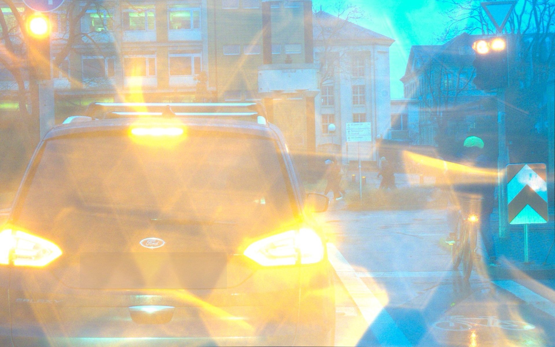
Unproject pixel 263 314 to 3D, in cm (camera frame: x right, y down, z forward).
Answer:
(-6, 68, 467)

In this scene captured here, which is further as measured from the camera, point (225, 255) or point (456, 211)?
point (456, 211)

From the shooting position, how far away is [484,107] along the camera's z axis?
12470mm

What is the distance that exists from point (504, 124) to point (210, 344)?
8.51 meters

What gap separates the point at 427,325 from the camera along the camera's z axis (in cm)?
1254

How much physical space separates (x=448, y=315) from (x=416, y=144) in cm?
219

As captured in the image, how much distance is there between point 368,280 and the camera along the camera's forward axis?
12774 mm

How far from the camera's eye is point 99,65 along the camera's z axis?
41.9ft

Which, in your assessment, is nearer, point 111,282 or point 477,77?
point 111,282

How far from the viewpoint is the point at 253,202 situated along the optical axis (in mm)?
4764

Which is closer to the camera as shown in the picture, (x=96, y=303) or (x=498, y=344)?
(x=96, y=303)

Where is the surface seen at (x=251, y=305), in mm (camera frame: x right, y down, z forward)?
(-115, 642, 4709)

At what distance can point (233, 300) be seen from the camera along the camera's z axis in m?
4.70

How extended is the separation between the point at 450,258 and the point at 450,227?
386 mm

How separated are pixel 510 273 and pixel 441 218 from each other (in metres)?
1.09

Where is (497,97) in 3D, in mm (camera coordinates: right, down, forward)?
(2790, -911, 12475)

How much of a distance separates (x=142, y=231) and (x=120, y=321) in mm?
434

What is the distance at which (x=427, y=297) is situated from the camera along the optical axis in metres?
12.6

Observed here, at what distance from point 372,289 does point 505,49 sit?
346 cm

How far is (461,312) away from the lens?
12452 mm

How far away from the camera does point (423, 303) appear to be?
1247 centimetres
